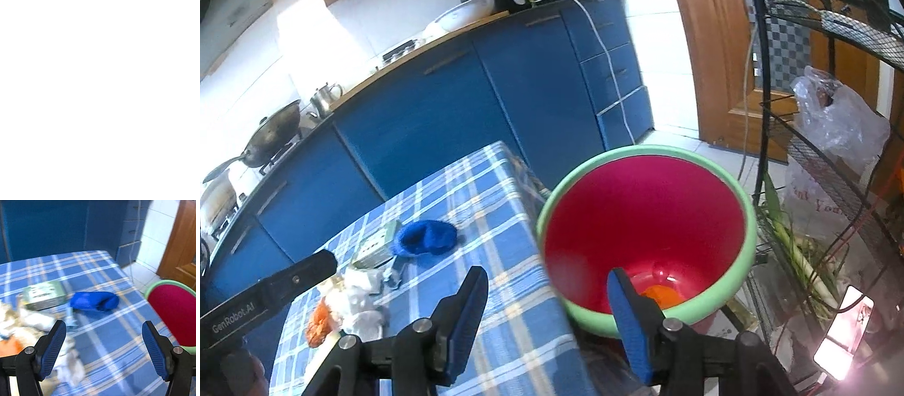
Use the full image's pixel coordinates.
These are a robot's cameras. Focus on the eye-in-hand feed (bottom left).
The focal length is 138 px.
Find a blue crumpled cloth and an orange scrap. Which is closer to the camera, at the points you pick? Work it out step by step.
Blue crumpled cloth: at (95, 301), depth ≈ 23.1 cm
Orange scrap: at (6, 346), depth ≈ 14.1 cm
Compare the depths: 14.1 < 23.1
Answer: orange scrap
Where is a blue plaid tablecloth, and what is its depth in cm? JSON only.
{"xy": [108, 357], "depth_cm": 20.3}
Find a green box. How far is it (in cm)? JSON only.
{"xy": [44, 294], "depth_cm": 24.9}
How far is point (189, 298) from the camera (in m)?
0.410
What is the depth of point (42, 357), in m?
0.067
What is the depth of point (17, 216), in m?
0.438
